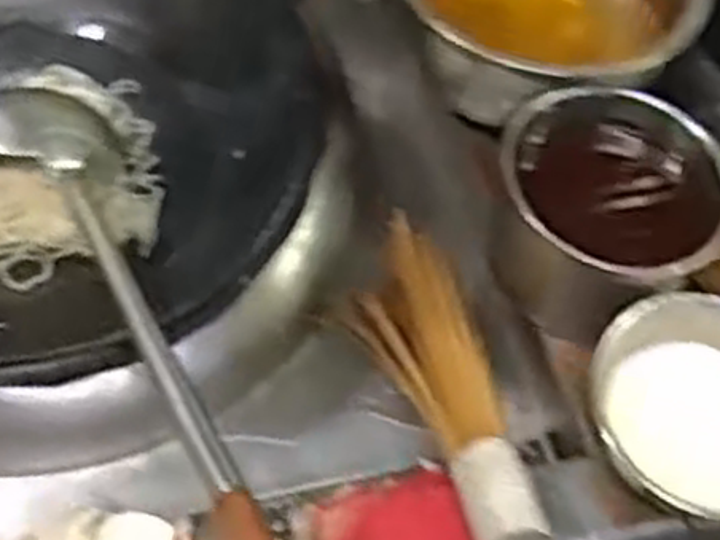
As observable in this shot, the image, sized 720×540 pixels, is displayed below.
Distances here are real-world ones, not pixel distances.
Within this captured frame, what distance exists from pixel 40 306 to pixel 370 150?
31.5 cm

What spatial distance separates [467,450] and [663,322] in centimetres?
16.7

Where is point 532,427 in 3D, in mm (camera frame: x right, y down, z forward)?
(138, 126, 929)

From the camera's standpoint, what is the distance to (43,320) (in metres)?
0.829

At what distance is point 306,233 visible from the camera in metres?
0.912

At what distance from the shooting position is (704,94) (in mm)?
1054

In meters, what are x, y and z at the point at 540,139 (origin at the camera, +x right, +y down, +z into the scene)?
(0.135, -0.097, 0.871)

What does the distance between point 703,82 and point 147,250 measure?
523mm

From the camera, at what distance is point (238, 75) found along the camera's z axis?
874mm

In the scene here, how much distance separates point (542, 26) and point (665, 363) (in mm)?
379

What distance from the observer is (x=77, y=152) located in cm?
86.1

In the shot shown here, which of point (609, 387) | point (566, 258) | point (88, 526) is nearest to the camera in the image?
point (88, 526)

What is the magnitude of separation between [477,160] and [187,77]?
0.847 ft

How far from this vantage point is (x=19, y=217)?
0.890 metres

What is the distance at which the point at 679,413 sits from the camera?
81.3cm

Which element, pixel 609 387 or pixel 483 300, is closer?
pixel 609 387

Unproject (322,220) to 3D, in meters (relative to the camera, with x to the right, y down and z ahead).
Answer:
(-0.029, -0.039, 0.914)

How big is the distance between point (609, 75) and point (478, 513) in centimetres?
36.8

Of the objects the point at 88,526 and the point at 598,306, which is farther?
the point at 598,306

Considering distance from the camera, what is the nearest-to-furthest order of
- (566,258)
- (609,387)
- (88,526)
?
1. (88,526)
2. (609,387)
3. (566,258)

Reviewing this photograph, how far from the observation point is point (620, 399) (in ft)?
2.667

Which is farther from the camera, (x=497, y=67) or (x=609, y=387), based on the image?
(x=497, y=67)

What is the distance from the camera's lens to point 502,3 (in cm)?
103.5
